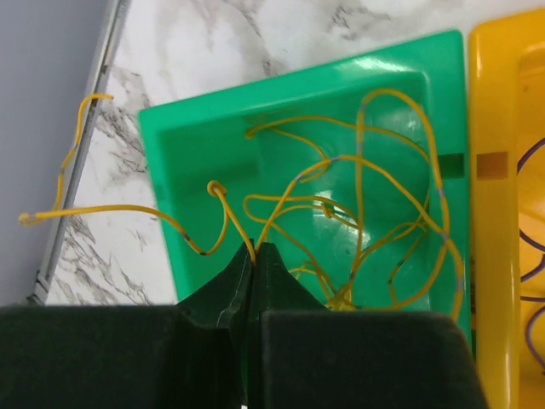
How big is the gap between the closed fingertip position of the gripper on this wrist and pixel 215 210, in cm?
3.3

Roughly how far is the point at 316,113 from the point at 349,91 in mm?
77

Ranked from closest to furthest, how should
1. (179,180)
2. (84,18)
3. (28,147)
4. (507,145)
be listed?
1. (507,145)
2. (179,180)
3. (84,18)
4. (28,147)

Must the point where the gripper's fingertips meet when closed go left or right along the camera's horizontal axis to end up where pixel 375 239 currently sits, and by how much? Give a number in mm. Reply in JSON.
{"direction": "right", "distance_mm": 62}

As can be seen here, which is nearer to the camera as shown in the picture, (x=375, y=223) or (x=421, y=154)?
(x=421, y=154)

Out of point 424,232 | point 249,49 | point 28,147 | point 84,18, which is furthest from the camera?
point 28,147

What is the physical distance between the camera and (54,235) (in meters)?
0.379

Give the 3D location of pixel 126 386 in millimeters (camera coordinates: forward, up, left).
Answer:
(29, -16, 13)

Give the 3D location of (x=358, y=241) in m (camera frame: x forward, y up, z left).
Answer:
(0.189, -0.019, -0.047)

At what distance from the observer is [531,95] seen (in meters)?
0.136

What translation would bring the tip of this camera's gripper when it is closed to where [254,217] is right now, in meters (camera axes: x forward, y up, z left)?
(0.045, 0.013, 0.006)

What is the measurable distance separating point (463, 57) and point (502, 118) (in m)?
0.020

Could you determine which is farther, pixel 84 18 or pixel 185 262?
pixel 84 18

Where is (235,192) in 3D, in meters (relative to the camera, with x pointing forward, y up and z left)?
(0.182, 0.009, 0.021)

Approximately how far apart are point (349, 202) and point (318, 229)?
0.085ft

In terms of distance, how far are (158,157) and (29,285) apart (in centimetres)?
43.5

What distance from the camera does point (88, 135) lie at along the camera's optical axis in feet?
0.945

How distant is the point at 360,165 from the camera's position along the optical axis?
17.5 centimetres

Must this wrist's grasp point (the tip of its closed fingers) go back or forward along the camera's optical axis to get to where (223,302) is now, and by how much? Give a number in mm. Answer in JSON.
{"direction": "back", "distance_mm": 68}

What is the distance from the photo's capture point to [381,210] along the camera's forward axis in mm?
178

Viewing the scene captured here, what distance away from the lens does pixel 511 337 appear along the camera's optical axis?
0.326 ft

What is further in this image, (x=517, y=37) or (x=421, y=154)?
(x=421, y=154)

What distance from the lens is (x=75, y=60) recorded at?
0.291 metres

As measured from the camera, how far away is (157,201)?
145 millimetres

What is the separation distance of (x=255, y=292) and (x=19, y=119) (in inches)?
12.32

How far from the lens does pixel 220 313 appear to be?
0.236 feet

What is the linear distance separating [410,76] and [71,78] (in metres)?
0.314
